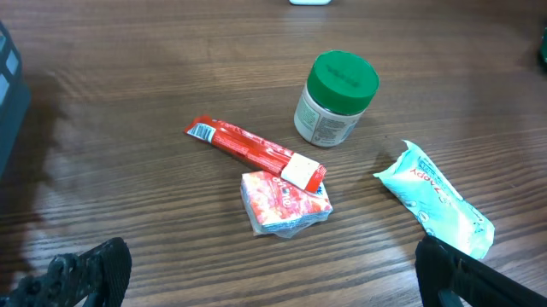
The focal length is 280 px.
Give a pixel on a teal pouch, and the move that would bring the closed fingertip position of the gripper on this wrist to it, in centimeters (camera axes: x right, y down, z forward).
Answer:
[436,203], offset (15.9, 1.5, 17.4)

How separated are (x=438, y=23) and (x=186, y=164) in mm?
544

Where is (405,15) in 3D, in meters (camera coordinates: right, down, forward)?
(0.249, -0.263, 0.522)

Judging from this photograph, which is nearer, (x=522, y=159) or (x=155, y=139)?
(x=155, y=139)

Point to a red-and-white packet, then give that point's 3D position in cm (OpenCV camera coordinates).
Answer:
[284, 203], at (0.8, 4.3, 24.0)

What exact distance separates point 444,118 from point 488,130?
0.07 m

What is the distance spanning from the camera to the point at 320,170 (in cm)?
25.0

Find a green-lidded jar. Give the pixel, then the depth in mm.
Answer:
(338,98), 251 mm

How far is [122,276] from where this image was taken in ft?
0.30

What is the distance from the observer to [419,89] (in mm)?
408

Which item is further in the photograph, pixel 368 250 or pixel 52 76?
pixel 52 76

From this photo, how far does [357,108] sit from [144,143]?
0.21 m

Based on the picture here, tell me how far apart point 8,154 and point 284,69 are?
1.005ft

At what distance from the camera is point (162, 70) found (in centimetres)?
33.8

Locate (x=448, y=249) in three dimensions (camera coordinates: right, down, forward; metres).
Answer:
(0.052, 0.028, 0.081)

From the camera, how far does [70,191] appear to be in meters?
0.24

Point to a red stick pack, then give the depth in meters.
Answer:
[257,152], 0.262 meters

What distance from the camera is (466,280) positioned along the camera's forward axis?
0.229ft

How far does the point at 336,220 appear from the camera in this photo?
27.1 cm

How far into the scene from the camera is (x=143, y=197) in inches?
9.84

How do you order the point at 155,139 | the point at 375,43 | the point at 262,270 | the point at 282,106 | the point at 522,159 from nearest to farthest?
1. the point at 262,270
2. the point at 155,139
3. the point at 282,106
4. the point at 522,159
5. the point at 375,43
